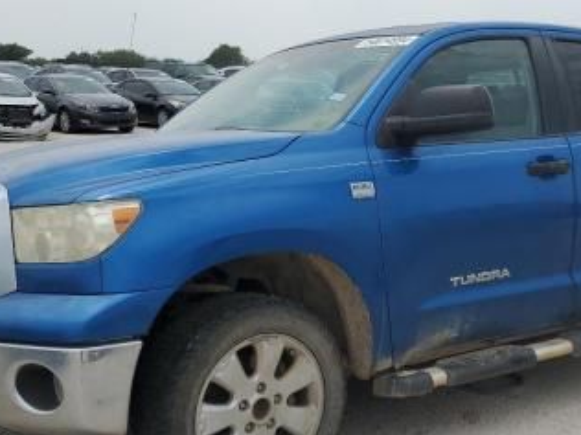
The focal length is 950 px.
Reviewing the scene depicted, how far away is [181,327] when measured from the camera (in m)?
3.35

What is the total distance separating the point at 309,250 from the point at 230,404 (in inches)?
24.8

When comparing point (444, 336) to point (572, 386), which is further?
point (572, 386)

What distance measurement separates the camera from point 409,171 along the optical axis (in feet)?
12.5

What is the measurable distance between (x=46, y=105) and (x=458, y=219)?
21350 millimetres

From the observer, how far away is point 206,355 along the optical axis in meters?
3.26

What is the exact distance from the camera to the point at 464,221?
388 cm

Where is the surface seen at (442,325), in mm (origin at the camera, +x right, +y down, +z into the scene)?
(629, 450, 3895)

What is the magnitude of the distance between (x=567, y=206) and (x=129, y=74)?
102ft

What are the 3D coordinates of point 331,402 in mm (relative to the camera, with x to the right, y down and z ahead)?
(156, 702, 3576)

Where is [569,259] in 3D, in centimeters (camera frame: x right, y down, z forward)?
(128, 19, 426)

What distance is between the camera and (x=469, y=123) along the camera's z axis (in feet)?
12.1

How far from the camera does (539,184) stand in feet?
13.6

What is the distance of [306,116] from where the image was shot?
13.1 feet

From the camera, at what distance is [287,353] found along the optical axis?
3523 mm

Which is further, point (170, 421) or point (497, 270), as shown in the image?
point (497, 270)

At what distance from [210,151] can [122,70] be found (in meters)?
34.2

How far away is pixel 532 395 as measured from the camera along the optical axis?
15.4ft

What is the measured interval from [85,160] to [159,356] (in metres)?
0.77

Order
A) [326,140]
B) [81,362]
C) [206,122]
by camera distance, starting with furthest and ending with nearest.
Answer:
[206,122] > [326,140] > [81,362]

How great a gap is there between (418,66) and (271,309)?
1.28m

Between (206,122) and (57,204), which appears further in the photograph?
(206,122)

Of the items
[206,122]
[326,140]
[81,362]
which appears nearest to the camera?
[81,362]
